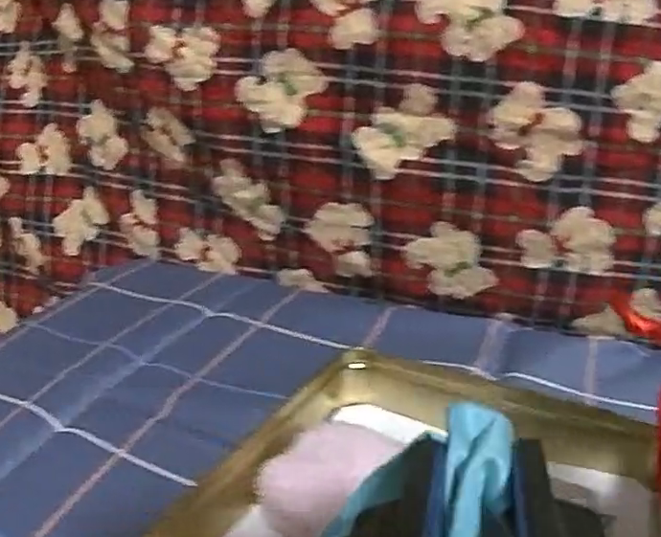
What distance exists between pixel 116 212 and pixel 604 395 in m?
0.520

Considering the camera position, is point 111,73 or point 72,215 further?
point 72,215

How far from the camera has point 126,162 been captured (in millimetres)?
587

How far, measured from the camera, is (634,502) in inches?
10.45

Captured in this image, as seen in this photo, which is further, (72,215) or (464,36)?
(72,215)

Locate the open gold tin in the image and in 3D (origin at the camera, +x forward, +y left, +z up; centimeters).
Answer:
[495, 390], at (31.2, -9.1, -6.8)

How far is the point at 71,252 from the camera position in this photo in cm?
65.0

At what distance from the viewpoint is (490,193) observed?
443 mm

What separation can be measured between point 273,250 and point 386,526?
0.478 m

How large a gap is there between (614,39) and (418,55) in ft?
0.481

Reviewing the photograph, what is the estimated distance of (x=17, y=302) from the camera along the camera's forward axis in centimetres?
69.7

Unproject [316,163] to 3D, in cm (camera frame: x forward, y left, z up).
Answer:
(48.1, 1.3, 8.7)

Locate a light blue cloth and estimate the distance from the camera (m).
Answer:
(473,500), 0.097 m

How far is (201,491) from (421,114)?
0.323 metres

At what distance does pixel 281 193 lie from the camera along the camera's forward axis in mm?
513

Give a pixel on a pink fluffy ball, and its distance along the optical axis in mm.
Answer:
[323,481], 248 mm

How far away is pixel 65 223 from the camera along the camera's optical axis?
643 millimetres

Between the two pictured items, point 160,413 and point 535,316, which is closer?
point 160,413

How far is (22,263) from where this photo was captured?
0.674 metres

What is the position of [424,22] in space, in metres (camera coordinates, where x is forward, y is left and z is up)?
(0.408, -0.062, 0.185)
